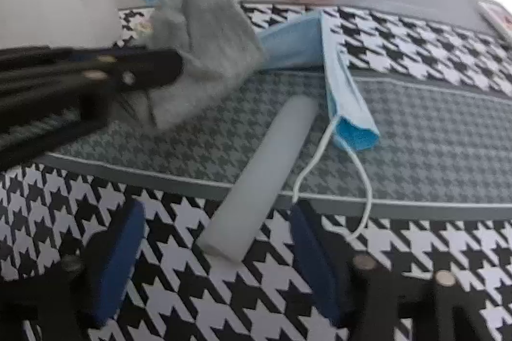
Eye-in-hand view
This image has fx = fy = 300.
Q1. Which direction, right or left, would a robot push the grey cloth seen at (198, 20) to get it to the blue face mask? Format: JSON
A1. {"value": "right"}

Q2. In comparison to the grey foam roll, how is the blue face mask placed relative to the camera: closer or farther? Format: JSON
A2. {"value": "farther"}

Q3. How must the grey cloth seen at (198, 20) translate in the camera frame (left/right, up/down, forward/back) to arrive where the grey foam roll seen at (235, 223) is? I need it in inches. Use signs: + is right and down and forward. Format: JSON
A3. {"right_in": 0.7, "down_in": 4.0, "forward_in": -0.8}

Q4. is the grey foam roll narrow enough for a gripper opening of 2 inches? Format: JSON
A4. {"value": true}

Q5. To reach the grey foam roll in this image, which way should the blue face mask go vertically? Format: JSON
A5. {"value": "down"}

